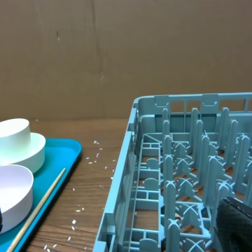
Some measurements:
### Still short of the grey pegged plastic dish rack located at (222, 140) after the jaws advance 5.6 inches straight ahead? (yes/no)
yes

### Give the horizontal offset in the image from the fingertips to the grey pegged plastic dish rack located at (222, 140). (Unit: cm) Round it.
22 centimetres to the right

